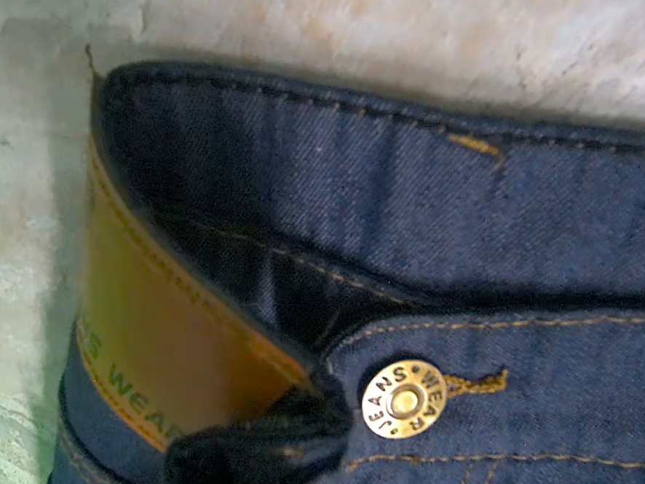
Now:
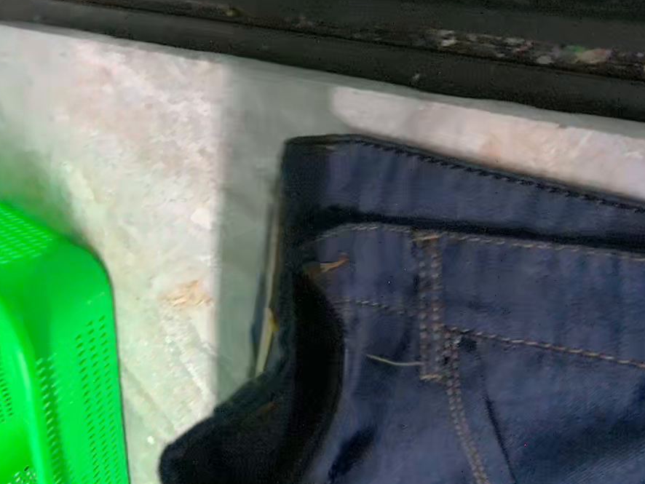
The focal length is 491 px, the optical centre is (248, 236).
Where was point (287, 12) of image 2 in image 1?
out of view
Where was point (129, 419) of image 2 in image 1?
out of view
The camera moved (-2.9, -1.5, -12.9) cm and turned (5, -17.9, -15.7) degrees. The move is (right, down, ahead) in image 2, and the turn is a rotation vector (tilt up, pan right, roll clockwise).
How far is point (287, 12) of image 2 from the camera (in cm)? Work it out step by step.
In image 1: out of view, so can't triangulate
Depth ≈ 25.1 cm
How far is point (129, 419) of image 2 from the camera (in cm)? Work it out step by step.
In image 1: out of view, so can't triangulate
Depth ≈ 45.0 cm
